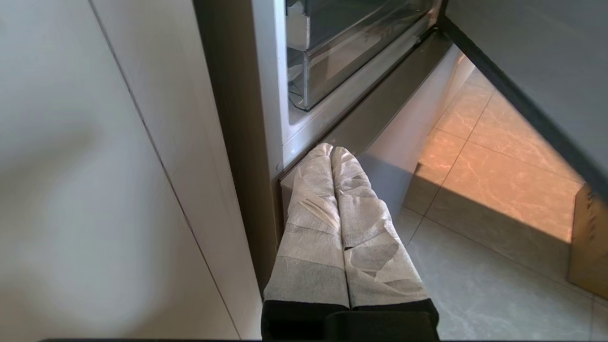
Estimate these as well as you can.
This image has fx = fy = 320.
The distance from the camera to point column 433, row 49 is 66.9 cm.
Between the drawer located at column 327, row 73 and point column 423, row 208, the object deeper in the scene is point column 423, row 208.
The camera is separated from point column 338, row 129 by 48.3 cm.
